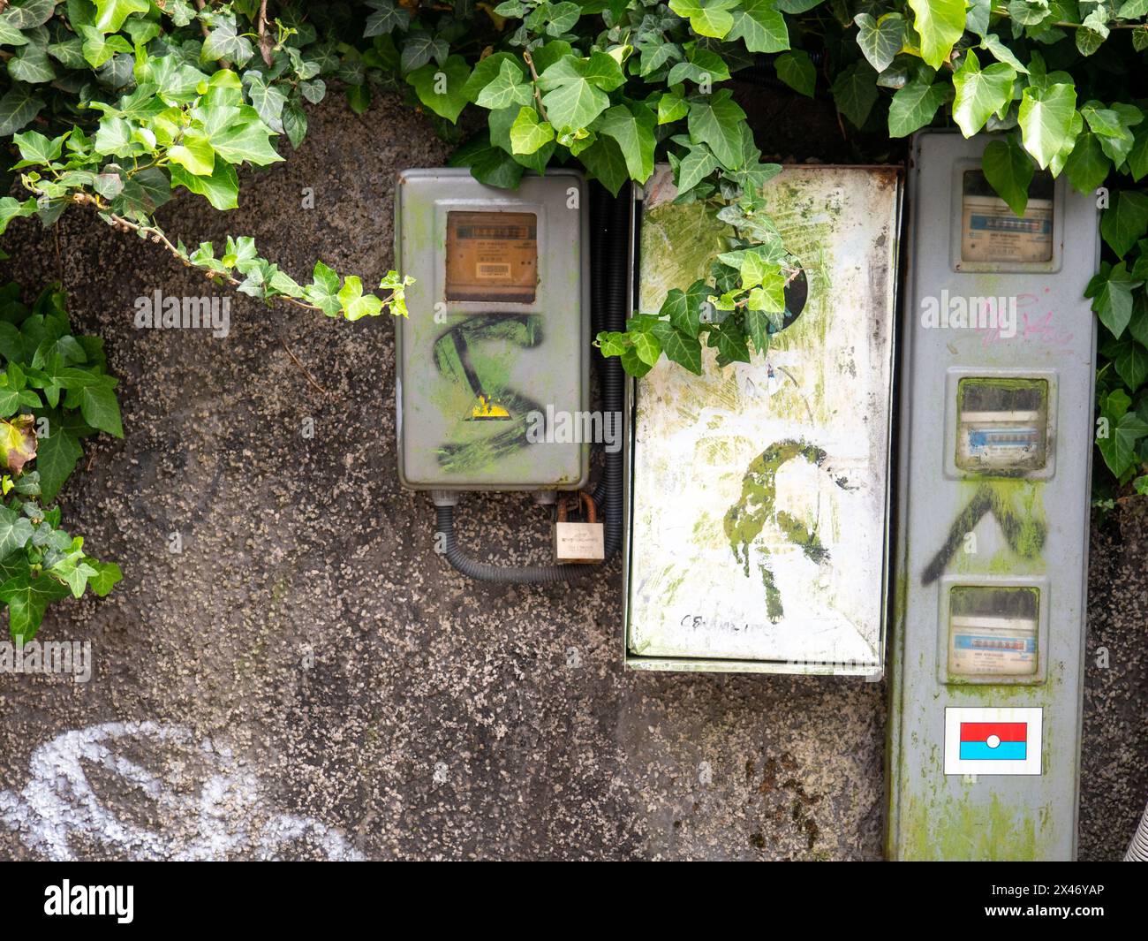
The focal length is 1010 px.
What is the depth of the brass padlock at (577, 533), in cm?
246.9
